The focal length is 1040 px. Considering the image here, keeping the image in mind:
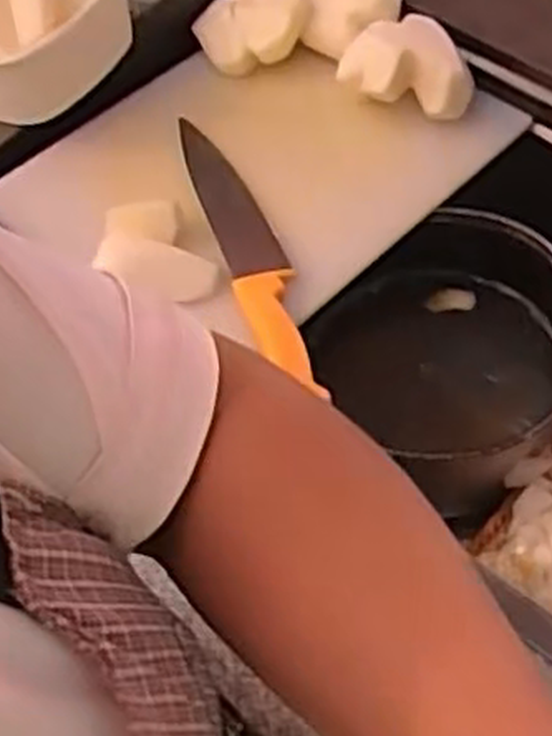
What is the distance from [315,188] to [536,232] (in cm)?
18.7

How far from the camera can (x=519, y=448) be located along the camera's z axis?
0.812 m

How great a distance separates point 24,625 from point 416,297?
713 mm

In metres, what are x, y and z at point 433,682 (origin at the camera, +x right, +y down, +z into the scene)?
(0.044, 0.087, 0.284)

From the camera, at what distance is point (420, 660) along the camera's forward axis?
0.945ft

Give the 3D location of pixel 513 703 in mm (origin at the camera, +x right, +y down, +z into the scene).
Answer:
(65, 92, 277)

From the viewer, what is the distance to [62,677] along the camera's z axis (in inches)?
10.30

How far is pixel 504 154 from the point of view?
0.873 m

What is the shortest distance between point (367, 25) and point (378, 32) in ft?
0.054

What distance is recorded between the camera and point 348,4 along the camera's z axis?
2.927 feet

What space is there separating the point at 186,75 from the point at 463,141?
0.242 metres

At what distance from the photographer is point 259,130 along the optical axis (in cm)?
88.2

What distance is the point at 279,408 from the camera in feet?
1.138

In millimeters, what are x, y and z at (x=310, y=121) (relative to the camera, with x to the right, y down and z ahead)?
(30, -205, 879)

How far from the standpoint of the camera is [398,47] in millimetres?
852

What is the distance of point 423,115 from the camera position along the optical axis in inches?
34.42

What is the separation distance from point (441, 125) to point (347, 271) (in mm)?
169

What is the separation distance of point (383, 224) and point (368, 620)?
0.563 metres
